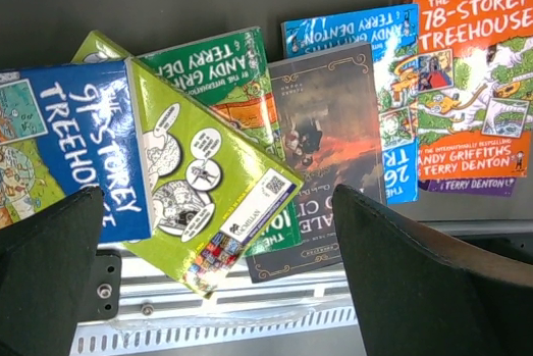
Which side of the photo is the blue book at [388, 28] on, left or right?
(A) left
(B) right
B
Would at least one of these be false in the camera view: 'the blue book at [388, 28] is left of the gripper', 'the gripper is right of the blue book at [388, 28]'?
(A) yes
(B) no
A
